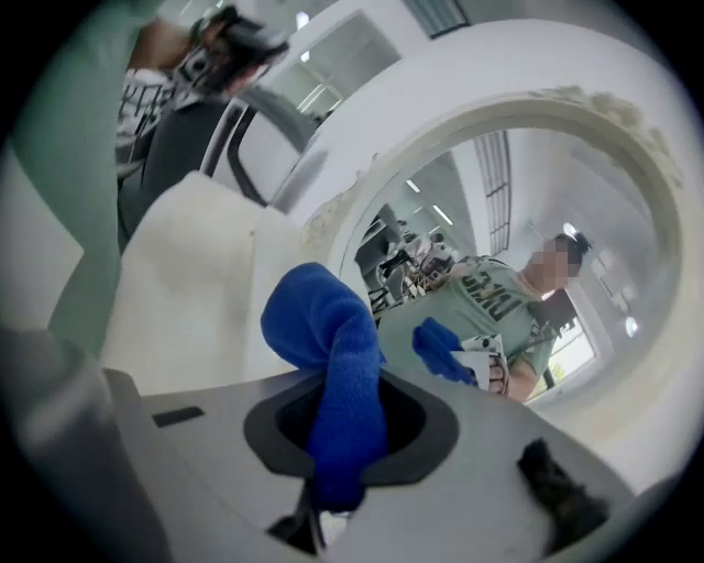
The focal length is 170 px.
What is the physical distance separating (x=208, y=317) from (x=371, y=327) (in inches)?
13.49

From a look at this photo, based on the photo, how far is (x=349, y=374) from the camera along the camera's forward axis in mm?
78

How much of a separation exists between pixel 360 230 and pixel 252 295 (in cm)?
25.5

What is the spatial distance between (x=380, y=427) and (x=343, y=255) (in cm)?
30.7

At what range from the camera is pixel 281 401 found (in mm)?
60

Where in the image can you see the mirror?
(517, 254)

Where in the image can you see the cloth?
(337, 353)

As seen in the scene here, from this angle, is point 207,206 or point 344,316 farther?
point 207,206

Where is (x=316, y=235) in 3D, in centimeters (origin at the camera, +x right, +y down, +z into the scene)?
(-9.6, -11.7, 40.6)

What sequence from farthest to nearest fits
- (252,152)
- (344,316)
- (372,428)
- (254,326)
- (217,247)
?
(252,152)
(217,247)
(254,326)
(344,316)
(372,428)

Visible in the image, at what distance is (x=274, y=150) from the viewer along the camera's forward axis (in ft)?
1.751

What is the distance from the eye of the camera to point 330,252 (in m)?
0.327

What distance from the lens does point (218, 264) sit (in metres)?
0.330

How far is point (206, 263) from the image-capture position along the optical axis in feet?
1.007

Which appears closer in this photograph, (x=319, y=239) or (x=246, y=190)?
(x=319, y=239)

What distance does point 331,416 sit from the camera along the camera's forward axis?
0.067 meters

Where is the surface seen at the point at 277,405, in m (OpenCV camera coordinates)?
(-0.033, 0.052, 0.058)

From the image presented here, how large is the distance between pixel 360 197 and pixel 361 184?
0.042m

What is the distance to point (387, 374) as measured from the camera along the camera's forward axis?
8.5cm
